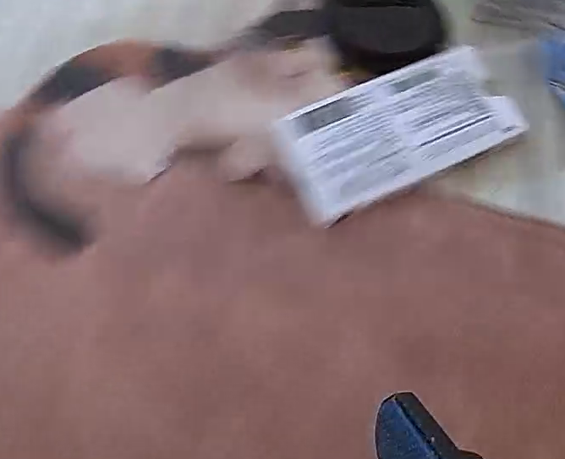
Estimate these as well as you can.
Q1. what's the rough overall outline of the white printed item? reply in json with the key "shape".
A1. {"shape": "rectangular"}

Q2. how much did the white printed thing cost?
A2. i can't tell what it cost from a photo.

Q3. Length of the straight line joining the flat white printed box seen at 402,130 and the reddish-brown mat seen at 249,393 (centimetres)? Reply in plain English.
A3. 15.1 cm or so.

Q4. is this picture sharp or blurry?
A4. it's pretty blurry, with most things looking smeared.

